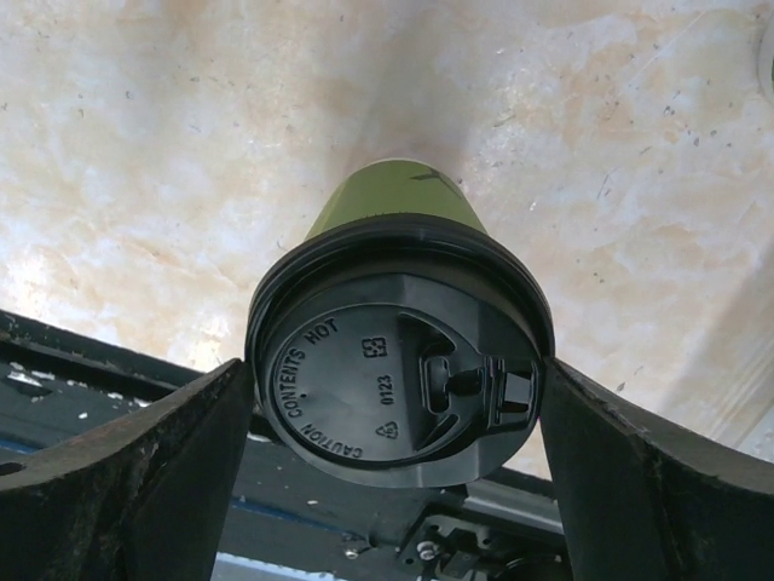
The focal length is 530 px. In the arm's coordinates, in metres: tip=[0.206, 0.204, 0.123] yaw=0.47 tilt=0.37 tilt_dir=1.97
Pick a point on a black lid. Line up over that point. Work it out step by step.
Black lid: at (399, 339)
Going straight down, the gripper lands at: (395, 366)
Offset right in the image ≈ 0.001 m
Offset up in the image ≈ 0.017 m
Image right, in the arm's axes = (cos(yaw), sin(yaw)) = (cos(0.47), sin(0.47)) = (0.892, 0.453)
Image up, in the arm's axes = (-sin(yaw), cos(yaw)) = (-0.453, 0.892)
Move = offset right * image right + offset up * image up = 0.001 * (0.892, 0.453) + 0.017 * (-0.453, 0.892) = (-0.007, 0.016) m
Goal = tip + move = (0.206, 0.204) + (-0.007, 0.016) = (0.199, 0.220) m
Length of the move = sqrt((-0.007)^2 + 0.016^2) = 0.017 m
Lined up already (within 0.02 m)? 0.017 < 0.02, so yes
